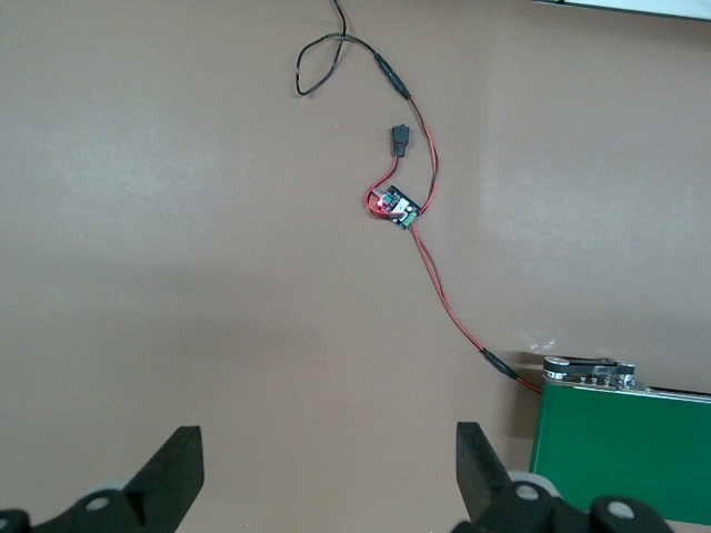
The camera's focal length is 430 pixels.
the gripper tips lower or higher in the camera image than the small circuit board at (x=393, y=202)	lower
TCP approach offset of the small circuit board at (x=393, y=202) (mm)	391
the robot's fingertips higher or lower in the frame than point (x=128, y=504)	higher
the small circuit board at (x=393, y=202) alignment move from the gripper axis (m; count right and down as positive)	(0.053, -0.115)
